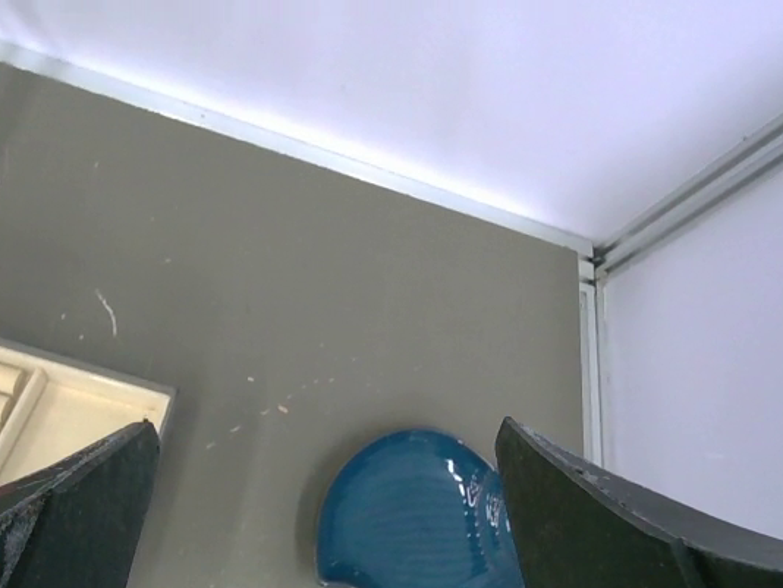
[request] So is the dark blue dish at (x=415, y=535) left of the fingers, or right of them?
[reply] right
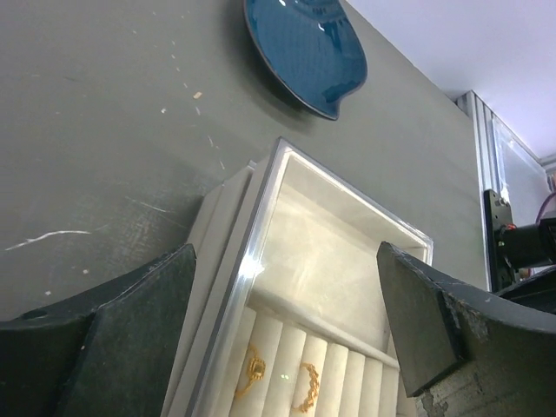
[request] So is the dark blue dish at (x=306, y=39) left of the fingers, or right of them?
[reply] right
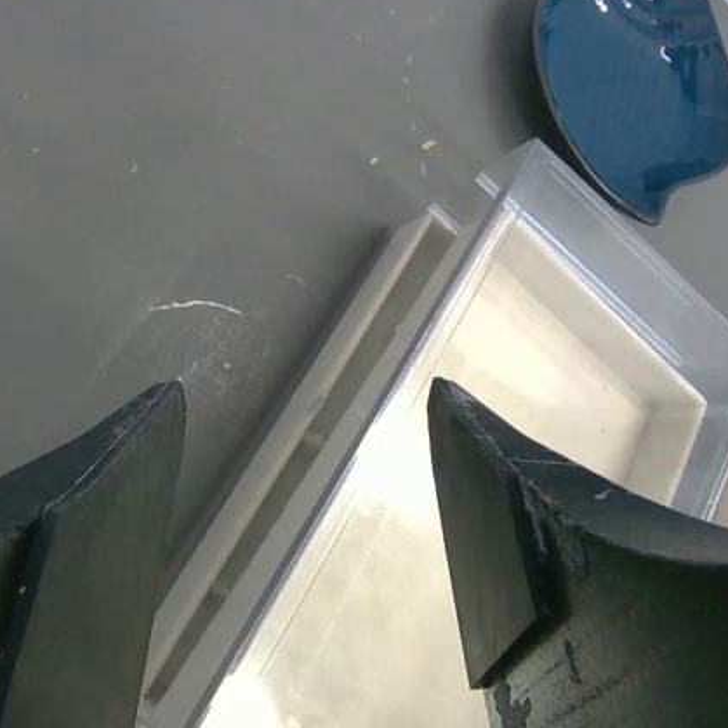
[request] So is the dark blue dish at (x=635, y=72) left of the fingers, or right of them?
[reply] right
